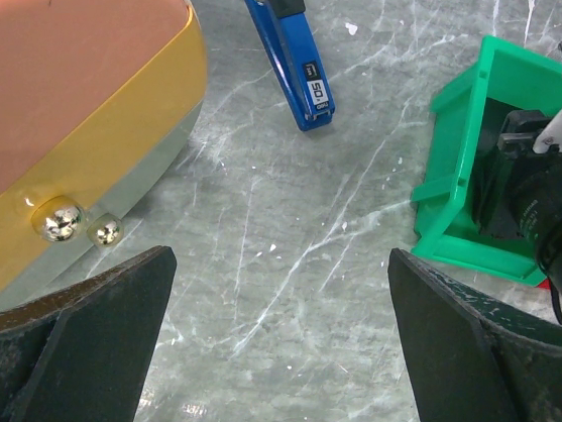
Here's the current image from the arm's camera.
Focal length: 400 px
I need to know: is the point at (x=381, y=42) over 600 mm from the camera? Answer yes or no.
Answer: No
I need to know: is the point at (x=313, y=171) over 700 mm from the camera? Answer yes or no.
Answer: No
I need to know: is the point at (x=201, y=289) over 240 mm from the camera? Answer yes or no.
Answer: Yes
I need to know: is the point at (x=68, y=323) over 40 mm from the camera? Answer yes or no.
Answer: Yes
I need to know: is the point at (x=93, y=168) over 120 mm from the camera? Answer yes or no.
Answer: Yes
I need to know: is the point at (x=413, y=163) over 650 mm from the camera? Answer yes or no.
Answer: No
